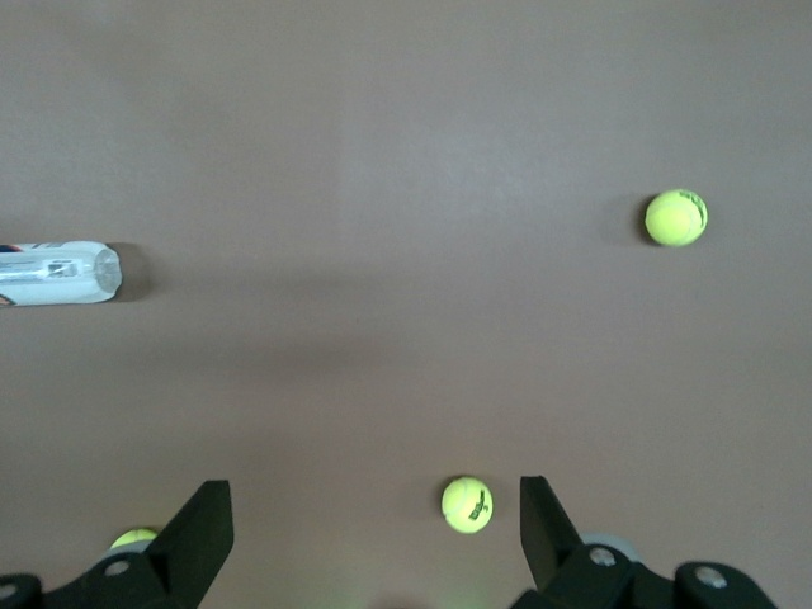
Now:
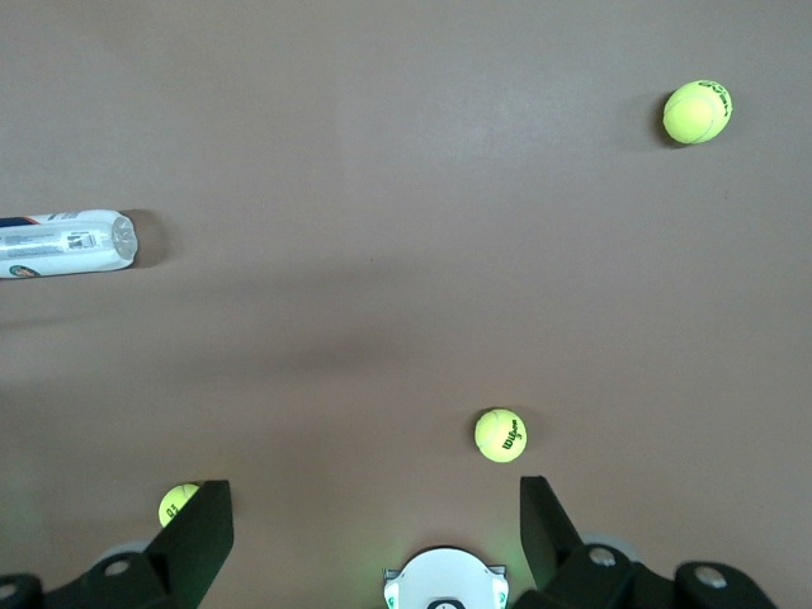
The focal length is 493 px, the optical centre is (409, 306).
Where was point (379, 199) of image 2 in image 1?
[372, 263]
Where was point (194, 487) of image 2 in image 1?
[151, 529]
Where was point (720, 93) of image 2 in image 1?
[697, 204]
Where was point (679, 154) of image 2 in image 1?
[658, 252]
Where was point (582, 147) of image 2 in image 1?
[570, 236]
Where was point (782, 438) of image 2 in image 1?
[732, 526]
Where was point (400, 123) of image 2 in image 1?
[399, 194]
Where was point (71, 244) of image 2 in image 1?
[52, 273]
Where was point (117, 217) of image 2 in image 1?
[103, 249]
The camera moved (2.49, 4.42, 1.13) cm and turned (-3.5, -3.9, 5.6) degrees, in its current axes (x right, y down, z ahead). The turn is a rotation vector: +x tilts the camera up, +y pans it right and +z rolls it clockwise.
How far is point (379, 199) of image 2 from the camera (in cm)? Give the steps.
Same point in image 1: (372, 263)
Lens distortion: small
With the camera's turn undone = (372, 263) rotated by (3.5, 3.9, -5.6) degrees = (400, 235)
Shift in y = 235 - 199 = 36 px
Pixels from centre = 235 - 306 = -71 px
Depth = (focal length * move down - pixels from centre * move ahead) / shift = (493 * 4.42 - (-71) * 1.13) / 36 = (2179.06 - (-80.23)) / 36 = 2259.29 / 36 = 62.8 cm
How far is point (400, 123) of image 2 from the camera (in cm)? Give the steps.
Same point in image 1: (399, 194)
Lens distortion: small
With the camera's turn undone = (399, 194) rotated by (3.5, 3.9, -5.6) degrees = (420, 162)
Shift in y = 162 - 123 = 39 px
Pixels from centre = 162 - 306 = -144 px
Depth = (focal length * move down - pixels from centre * move ahead) / shift = (493 * 4.42 - (-144) * 1.13) / 39 = (2179.06 - (-162.72)) / 39 = 2341.78 / 39 = 60.0 cm
